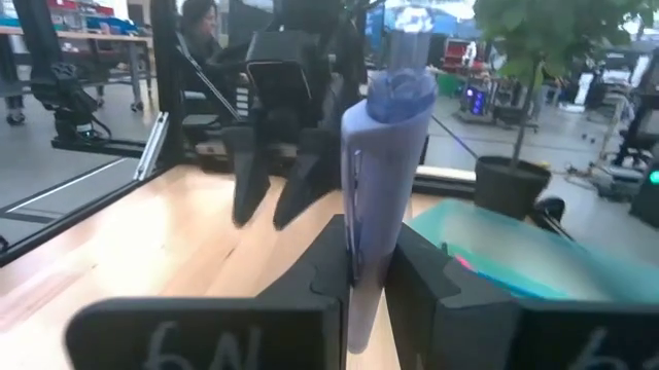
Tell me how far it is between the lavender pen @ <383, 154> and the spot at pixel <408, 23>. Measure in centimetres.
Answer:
approximately 2.3 cm
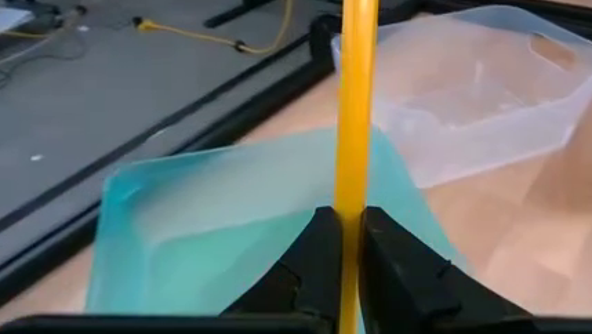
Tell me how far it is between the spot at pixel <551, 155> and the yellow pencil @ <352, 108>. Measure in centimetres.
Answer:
approximately 35.5 cm
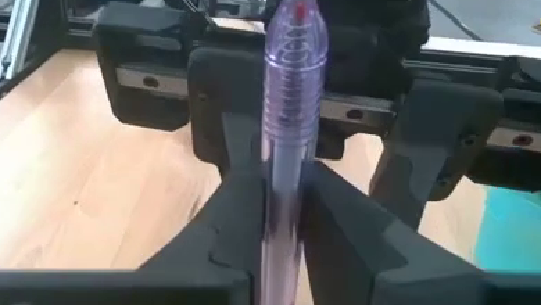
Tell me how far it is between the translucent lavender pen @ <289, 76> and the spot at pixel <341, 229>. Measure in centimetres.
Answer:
approximately 2.9 cm
